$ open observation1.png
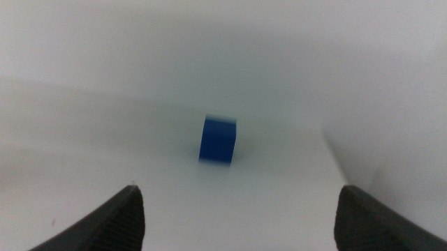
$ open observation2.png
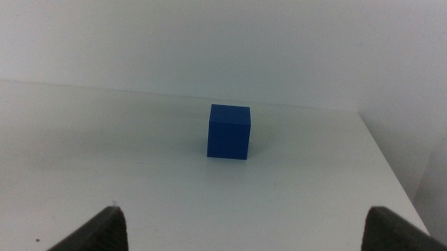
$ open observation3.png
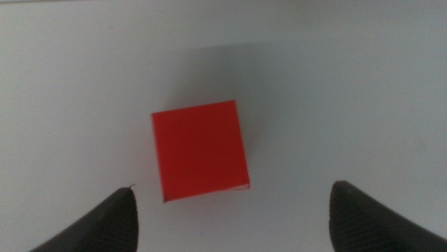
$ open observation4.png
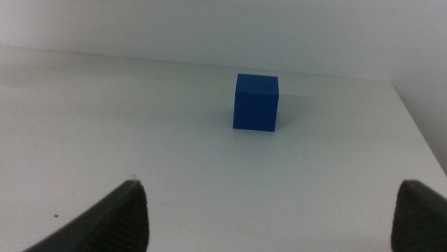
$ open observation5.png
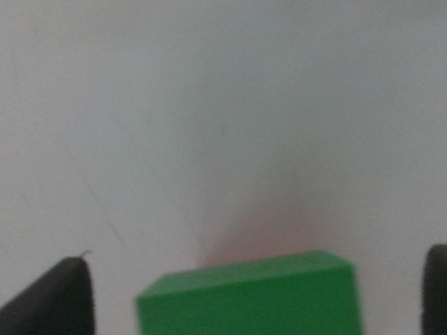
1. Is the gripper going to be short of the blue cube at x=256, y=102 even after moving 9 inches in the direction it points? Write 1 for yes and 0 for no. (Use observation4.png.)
1
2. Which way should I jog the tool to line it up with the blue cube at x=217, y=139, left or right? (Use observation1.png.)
Left
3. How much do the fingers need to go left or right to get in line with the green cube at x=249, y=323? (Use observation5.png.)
0.1 inches to the left
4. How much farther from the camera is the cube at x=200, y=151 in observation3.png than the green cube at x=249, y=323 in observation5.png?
2.4 inches
